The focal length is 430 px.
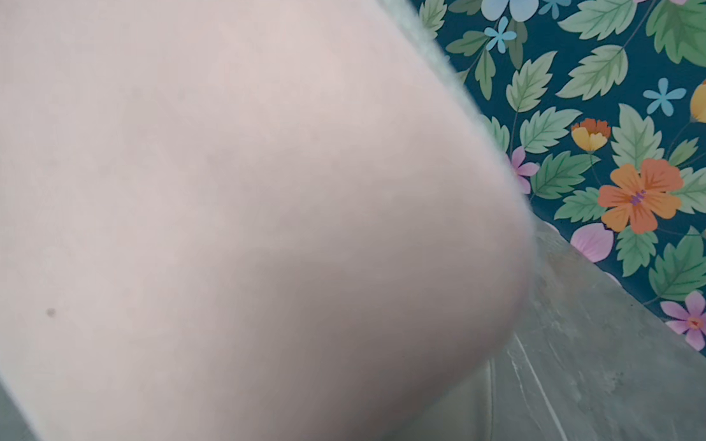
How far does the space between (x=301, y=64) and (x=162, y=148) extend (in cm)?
2.6

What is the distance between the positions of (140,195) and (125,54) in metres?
0.022

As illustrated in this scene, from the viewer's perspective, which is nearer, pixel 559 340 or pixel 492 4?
pixel 559 340

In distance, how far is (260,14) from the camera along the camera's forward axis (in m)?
0.071

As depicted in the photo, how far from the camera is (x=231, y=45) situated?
0.229 ft

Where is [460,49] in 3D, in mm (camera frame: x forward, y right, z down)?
(582, 131, -201)

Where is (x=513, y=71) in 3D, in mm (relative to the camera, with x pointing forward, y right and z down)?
(544, 184, -161)

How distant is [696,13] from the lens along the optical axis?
0.429 meters

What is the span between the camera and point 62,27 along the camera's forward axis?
2.62 inches

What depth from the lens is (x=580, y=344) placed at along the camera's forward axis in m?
0.428

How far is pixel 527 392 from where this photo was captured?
0.362 m

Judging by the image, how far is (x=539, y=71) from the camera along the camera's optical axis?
0.526m

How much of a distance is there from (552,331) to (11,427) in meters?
0.436

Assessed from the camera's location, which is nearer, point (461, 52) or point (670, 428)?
point (670, 428)

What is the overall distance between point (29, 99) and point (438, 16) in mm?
599

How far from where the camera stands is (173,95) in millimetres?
68

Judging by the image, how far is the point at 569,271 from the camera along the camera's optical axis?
509 millimetres

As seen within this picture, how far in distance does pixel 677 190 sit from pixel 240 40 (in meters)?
0.516

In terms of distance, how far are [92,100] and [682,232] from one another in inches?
21.54

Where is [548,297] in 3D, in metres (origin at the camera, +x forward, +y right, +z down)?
(0.463, 0.196, 0.075)

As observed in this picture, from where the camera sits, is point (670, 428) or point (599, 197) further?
point (599, 197)

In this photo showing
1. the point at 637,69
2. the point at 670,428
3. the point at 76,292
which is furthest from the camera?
the point at 637,69

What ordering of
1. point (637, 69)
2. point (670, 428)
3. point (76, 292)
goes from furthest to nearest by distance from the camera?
1. point (637, 69)
2. point (670, 428)
3. point (76, 292)
